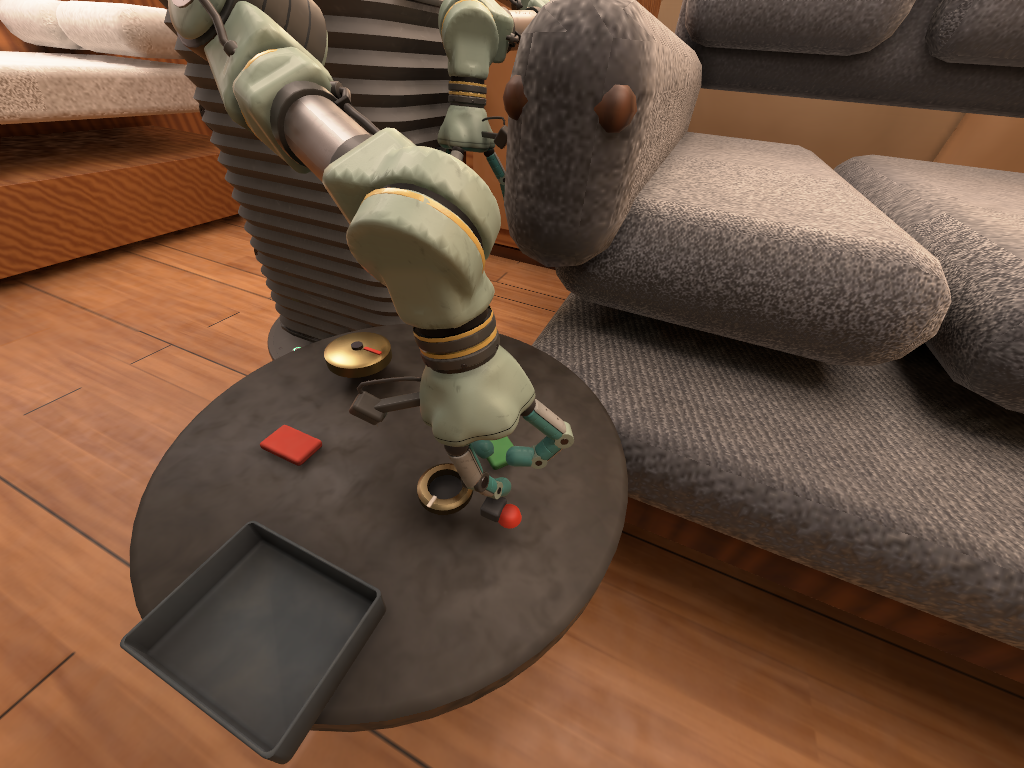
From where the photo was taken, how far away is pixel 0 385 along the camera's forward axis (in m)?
1.128

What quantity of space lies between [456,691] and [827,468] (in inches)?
20.27

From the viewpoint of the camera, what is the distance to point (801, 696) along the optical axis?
67.9cm

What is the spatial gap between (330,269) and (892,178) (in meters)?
1.349

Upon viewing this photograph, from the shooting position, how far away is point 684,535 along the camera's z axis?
0.580m

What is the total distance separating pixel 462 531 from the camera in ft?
1.294

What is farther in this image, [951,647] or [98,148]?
[98,148]

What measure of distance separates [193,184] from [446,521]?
2.519 m

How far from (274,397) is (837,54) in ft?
5.357

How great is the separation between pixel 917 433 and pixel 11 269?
9.171 ft

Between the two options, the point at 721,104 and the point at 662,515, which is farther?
the point at 721,104

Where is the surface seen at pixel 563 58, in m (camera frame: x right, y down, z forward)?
(0.054, -0.343, 0.402)

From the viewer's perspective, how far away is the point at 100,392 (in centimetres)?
113.3

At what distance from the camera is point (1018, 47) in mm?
902

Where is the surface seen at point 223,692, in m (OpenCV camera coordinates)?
(-0.214, 0.229, 0.283)

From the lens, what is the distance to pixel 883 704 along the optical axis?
0.678 metres

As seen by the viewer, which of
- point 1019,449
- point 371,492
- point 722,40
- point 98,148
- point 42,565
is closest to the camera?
point 371,492

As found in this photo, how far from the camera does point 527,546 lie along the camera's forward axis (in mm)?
387

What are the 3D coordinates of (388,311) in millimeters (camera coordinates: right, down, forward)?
(-262, -154, 808)

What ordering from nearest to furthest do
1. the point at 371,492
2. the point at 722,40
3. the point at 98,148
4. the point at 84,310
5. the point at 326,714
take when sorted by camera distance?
1. the point at 326,714
2. the point at 371,492
3. the point at 722,40
4. the point at 84,310
5. the point at 98,148

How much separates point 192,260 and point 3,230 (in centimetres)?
55.5

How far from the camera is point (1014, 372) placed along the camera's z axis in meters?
0.473
